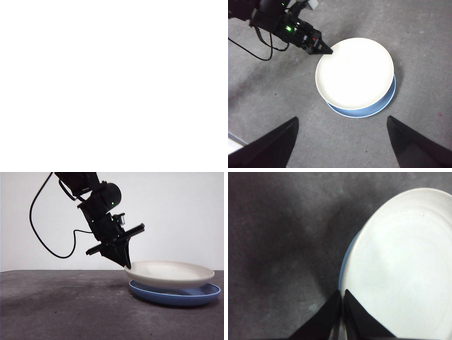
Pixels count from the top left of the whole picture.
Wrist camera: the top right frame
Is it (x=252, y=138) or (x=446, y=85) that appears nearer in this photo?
(x=446, y=85)

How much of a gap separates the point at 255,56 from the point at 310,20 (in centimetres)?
24.6

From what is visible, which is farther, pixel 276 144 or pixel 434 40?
pixel 434 40

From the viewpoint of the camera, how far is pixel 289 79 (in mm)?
503

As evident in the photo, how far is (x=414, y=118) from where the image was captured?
37.8 cm

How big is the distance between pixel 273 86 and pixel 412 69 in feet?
1.38

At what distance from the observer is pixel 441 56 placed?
1.458 feet

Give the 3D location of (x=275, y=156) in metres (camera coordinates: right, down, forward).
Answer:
(-0.038, 0.041, 0.088)

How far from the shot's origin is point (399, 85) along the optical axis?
0.43 m

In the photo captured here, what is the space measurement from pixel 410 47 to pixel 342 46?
211 mm

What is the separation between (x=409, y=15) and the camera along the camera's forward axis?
0.54 metres

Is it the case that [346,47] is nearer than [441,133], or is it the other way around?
[441,133]

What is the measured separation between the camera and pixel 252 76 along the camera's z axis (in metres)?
0.54

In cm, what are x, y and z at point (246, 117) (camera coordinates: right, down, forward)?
(-28.5, 10.0, 46.7)

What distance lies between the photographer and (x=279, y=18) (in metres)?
0.33

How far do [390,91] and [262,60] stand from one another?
452 millimetres

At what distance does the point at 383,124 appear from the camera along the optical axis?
0.39 meters
